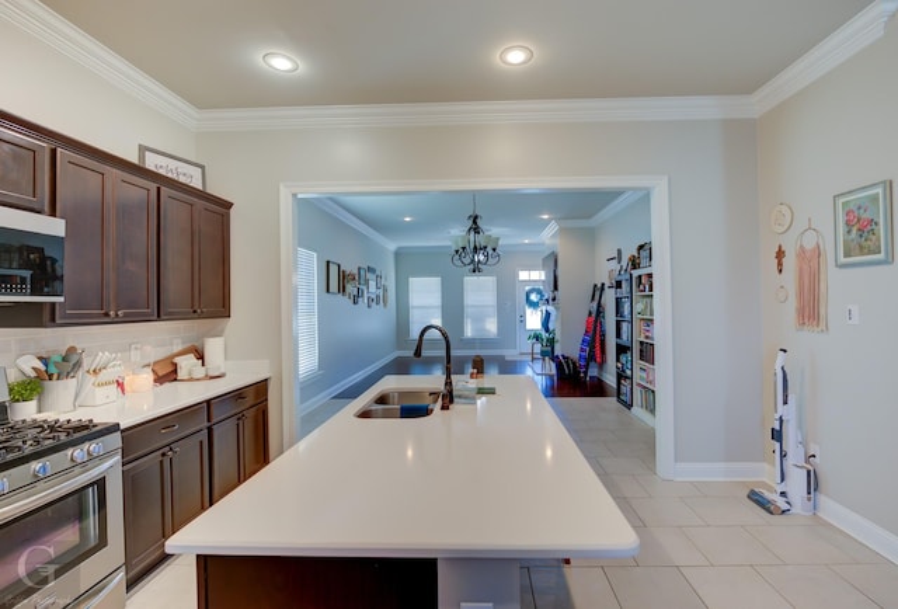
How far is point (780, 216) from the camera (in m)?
2.99
